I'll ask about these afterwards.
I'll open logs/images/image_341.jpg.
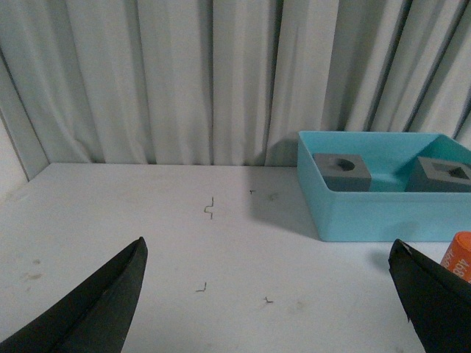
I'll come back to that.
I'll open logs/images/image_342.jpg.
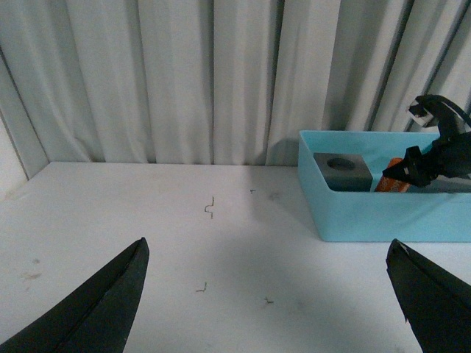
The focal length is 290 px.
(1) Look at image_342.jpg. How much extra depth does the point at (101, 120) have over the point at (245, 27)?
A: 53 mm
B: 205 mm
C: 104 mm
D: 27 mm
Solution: C
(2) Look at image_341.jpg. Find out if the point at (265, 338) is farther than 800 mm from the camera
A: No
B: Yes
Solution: A
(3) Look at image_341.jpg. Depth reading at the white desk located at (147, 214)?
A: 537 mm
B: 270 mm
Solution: A
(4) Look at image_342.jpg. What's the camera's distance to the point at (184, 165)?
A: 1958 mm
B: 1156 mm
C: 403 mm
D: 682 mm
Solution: D
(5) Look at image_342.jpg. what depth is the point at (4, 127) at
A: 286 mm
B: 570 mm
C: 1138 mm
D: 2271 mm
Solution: B
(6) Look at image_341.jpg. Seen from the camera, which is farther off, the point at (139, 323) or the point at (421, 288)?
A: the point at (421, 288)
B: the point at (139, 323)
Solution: B
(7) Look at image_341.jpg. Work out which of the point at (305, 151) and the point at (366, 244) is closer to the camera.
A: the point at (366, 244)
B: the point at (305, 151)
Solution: A
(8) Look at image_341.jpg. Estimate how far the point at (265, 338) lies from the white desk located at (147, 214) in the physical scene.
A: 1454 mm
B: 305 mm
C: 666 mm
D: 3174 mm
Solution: B
